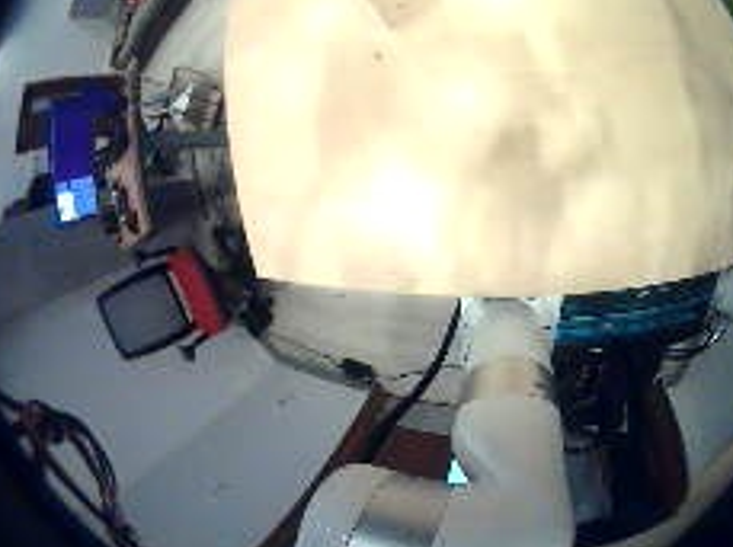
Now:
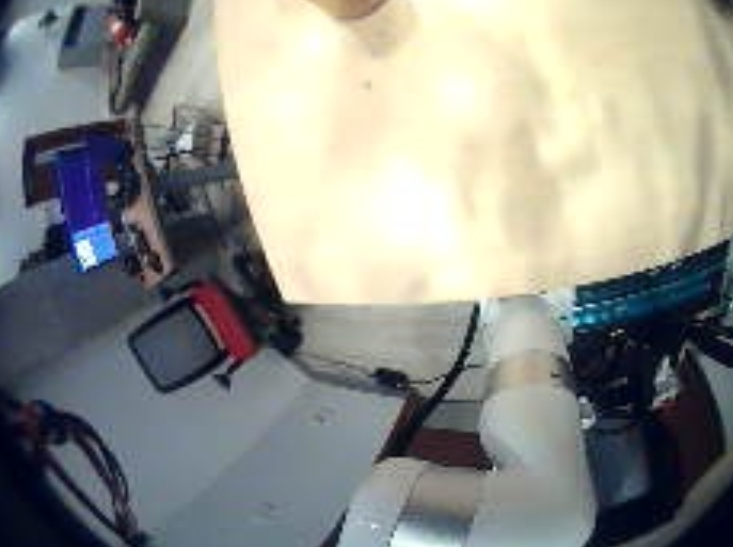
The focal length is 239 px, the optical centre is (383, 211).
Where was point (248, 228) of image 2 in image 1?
[231, 200]
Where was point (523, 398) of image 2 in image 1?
[502, 406]
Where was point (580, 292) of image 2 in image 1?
[566, 304]
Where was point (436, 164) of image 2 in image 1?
[439, 148]
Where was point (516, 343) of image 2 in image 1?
[499, 348]
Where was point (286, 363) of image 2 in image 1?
[254, 342]
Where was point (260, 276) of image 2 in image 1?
[239, 251]
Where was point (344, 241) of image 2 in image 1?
[328, 219]
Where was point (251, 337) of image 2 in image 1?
[221, 312]
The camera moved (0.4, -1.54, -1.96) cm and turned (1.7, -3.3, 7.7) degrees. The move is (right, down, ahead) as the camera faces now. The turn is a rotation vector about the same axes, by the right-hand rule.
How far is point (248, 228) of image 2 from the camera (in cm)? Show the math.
Same point in image 1: (231, 200)
Lens distortion: too large to triangulate
Estimated depth ≈ 151.3 cm
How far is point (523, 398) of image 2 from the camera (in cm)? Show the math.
Same point in image 1: (502, 406)
Lens distortion: too large to triangulate
Estimated depth ≈ 14.8 cm
